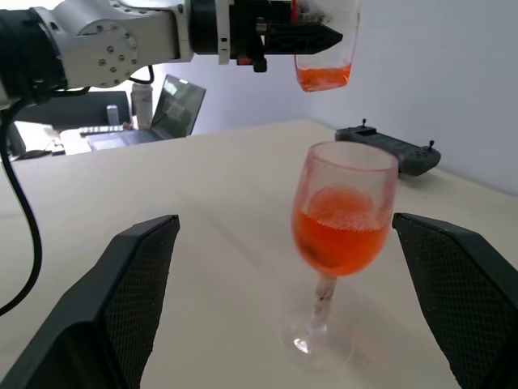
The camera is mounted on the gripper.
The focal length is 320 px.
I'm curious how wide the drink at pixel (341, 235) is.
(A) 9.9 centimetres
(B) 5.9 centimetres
(B) 5.9 centimetres

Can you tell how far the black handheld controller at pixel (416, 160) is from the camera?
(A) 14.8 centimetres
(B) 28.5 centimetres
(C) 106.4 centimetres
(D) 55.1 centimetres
(D) 55.1 centimetres

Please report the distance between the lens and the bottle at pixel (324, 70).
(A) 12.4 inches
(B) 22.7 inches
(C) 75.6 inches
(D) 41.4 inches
(A) 12.4 inches

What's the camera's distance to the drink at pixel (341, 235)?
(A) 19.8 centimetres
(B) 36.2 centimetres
(A) 19.8 centimetres

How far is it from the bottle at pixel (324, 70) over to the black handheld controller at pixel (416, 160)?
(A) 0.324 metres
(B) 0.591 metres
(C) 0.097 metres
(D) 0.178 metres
(A) 0.324 metres

